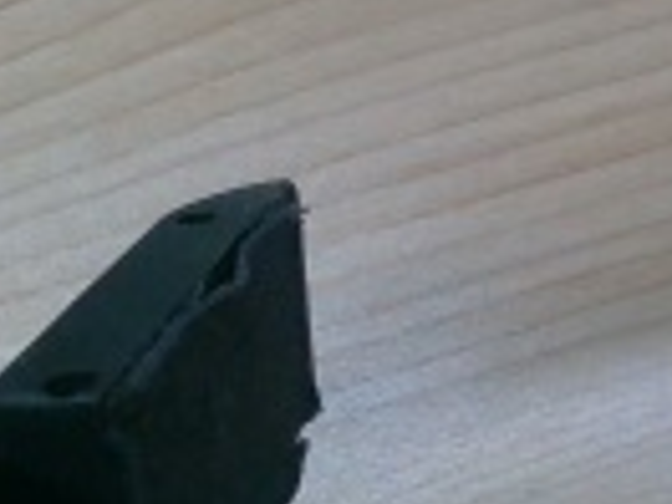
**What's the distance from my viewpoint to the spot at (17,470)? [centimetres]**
roughly 7.2 cm

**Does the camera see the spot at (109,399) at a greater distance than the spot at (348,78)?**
no

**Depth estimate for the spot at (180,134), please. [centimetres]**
roughly 15.7 cm

